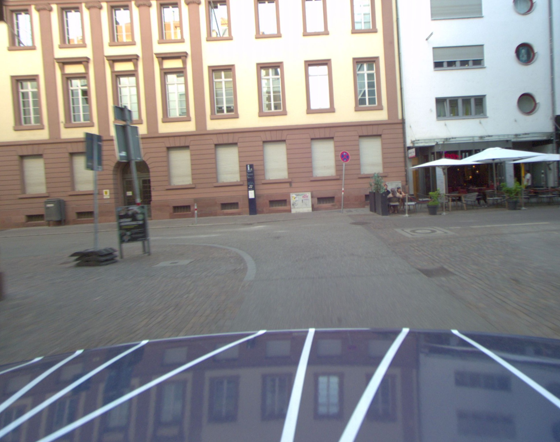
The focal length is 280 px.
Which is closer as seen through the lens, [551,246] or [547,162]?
[551,246]

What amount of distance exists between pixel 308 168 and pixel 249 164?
336 cm

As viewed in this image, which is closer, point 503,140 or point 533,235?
point 533,235

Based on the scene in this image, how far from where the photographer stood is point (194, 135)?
51.2 feet

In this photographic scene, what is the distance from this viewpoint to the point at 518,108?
1361 centimetres

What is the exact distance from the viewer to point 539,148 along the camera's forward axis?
14.8 m

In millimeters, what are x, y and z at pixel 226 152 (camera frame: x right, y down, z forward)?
(-3010, -3939, 15850)

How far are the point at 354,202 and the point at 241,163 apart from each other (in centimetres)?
672

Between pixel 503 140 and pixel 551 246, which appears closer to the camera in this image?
pixel 551 246

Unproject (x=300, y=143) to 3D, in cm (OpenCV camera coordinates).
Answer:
(117, -435, 1514)

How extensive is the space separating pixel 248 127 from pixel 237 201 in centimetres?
414

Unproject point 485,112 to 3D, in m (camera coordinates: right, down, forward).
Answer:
(11.71, -6.17, 14.03)

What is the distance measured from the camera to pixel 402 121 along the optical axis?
1435 cm

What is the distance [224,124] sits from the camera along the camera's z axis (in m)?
15.5

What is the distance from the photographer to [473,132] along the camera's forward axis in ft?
46.2

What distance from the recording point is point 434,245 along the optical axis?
6573mm

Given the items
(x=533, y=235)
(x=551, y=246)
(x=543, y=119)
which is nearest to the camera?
(x=551, y=246)

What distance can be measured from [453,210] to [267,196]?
9654 millimetres

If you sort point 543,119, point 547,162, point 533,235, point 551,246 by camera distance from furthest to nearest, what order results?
point 543,119 > point 547,162 > point 533,235 > point 551,246

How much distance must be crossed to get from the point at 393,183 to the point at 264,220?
7.43m

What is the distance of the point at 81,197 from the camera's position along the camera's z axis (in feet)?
55.2

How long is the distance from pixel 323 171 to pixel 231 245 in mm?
8641

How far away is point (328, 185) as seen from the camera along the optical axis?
15.3 meters
